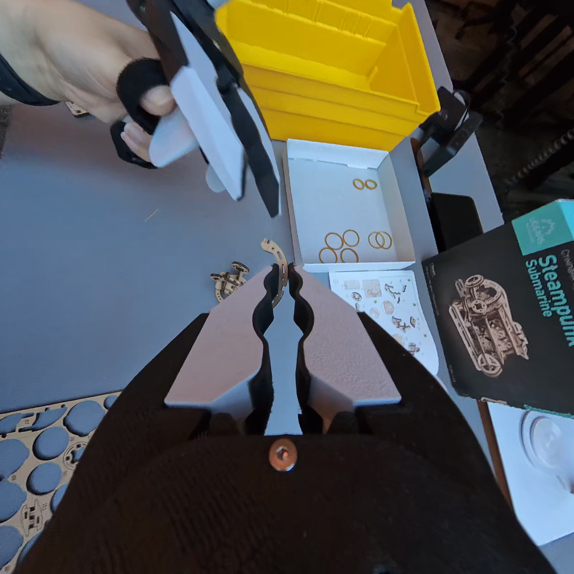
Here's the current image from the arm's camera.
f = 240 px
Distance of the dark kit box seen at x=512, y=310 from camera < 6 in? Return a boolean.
False

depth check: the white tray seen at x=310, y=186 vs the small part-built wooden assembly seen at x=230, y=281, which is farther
The white tray.

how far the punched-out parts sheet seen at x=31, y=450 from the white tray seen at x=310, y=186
16.6 in.

